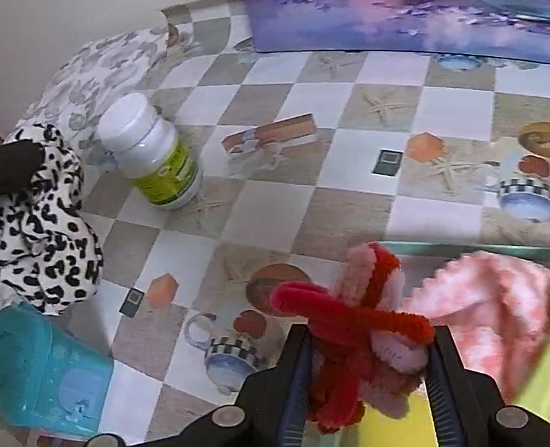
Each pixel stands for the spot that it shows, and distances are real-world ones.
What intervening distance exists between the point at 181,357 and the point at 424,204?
214 millimetres

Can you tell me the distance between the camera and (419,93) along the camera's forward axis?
1.169 feet

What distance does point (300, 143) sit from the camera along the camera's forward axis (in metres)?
0.373

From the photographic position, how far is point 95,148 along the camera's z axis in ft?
1.638

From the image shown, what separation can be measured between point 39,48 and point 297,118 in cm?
80.5

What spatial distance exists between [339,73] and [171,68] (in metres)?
0.248

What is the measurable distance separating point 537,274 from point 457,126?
18.0 cm

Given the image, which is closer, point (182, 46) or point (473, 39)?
point (473, 39)

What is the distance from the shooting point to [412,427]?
18.9 centimetres

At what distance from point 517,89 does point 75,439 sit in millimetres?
490

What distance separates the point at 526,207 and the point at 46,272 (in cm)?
29.3

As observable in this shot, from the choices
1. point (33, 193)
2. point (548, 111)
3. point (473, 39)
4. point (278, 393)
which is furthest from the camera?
point (473, 39)

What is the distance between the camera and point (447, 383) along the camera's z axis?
0.084 meters

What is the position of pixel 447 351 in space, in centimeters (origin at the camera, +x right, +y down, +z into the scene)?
(4.0, 3.1, 9.3)

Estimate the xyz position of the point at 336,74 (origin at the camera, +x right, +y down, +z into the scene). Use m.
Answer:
(0.058, -0.150, 0.408)

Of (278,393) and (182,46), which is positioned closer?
(278,393)

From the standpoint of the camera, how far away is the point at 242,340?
29.5 centimetres

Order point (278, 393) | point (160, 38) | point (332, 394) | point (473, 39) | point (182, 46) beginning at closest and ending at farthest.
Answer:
point (278, 393) → point (332, 394) → point (473, 39) → point (182, 46) → point (160, 38)

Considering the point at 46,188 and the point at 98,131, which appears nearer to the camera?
the point at 46,188

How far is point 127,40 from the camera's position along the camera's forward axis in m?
0.655

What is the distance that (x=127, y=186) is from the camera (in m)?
0.433

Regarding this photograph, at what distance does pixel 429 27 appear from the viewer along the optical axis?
0.363 m

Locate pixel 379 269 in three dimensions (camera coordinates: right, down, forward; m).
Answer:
(0.028, 0.013, 0.113)
